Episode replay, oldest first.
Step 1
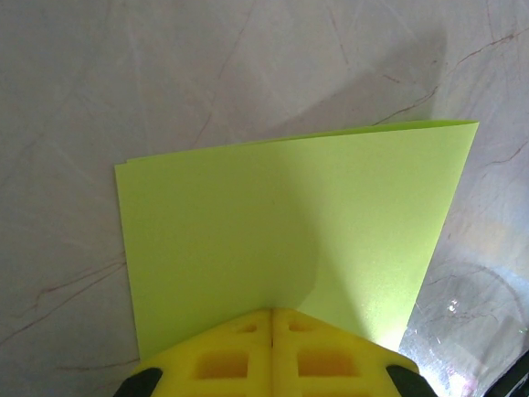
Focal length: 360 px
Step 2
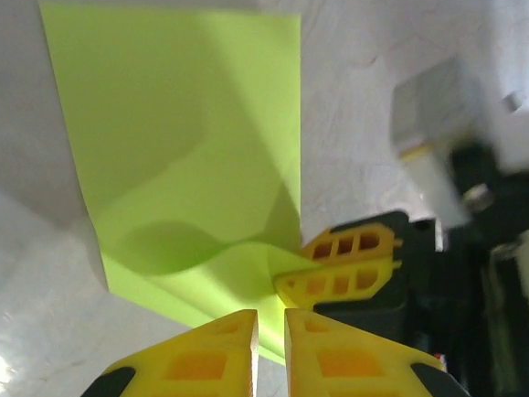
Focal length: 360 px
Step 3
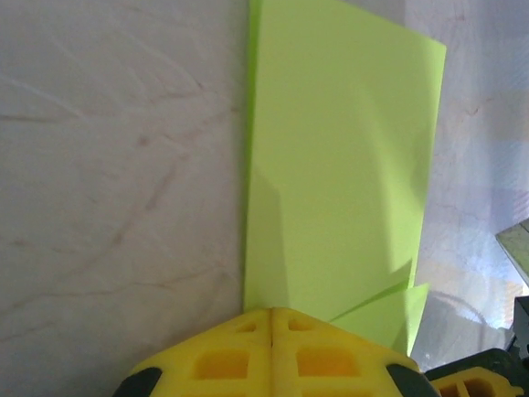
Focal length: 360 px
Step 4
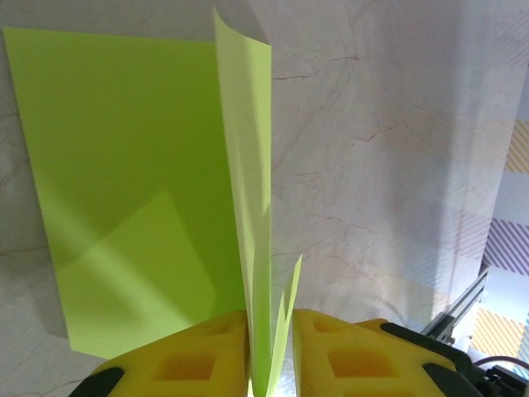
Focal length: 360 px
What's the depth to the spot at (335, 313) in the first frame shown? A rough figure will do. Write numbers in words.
four inches
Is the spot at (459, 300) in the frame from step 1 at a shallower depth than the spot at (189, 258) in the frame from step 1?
no
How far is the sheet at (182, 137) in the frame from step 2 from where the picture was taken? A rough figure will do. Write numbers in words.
five inches
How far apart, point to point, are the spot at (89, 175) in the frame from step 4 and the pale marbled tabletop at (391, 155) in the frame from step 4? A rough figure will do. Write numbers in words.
eight inches
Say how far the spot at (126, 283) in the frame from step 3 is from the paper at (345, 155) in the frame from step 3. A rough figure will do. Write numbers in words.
three inches
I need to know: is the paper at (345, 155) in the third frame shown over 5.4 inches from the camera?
no
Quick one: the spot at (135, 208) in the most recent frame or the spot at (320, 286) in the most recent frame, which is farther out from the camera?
the spot at (320, 286) in the most recent frame
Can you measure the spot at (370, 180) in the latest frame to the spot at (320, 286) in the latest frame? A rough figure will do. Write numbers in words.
three inches
